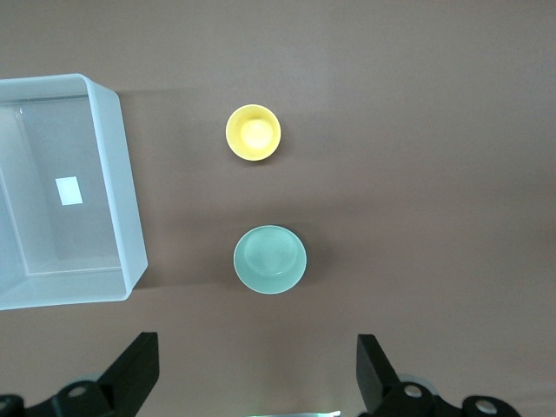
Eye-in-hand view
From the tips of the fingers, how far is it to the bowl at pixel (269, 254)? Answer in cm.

43.1 centimeters

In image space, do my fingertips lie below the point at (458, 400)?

no

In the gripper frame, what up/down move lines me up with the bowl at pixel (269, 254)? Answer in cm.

down 4.9 centimeters

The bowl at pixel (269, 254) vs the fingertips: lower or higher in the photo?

higher

